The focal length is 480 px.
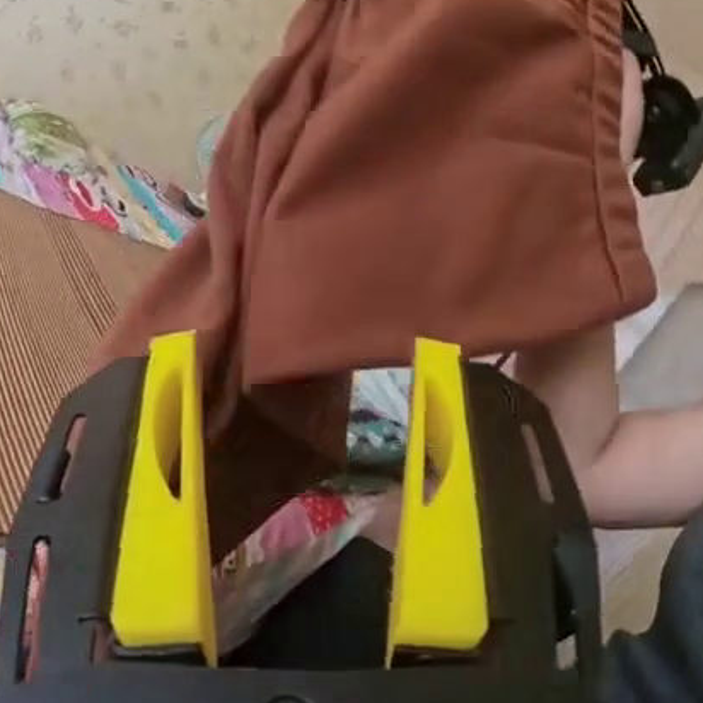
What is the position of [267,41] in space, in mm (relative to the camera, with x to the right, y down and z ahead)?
(-376, -1458, 1965)

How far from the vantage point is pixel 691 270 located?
8.296ft

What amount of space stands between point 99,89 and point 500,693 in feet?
7.102

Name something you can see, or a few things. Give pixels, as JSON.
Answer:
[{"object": "brown pants", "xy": [442, 159]}]

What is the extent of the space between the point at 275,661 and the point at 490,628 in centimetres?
77.9

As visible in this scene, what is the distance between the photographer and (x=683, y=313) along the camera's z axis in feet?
8.289

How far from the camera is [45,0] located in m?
1.243

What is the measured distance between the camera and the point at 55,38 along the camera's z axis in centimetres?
135.9

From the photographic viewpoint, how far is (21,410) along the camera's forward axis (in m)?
0.502

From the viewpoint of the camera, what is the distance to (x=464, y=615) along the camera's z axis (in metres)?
0.064

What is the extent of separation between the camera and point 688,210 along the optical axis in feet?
8.328

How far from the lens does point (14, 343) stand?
0.580 meters

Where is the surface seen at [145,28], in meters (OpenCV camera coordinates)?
(-0.812, -1.316, 1.573)
